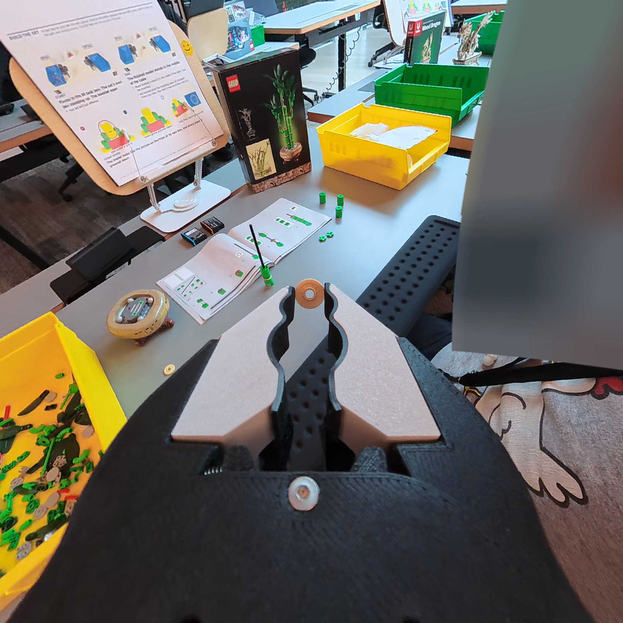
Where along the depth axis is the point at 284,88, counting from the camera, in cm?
Close to 61.2 centimetres.

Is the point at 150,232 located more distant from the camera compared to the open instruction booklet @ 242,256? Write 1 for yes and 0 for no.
1

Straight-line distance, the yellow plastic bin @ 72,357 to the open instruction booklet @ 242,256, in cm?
Close to 32.7 centimetres.

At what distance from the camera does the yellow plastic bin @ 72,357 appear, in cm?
That's 36.0 centimetres.

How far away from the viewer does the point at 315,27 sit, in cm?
Approximately 203.5 centimetres.

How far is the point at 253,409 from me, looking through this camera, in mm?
Close to 70 millimetres.

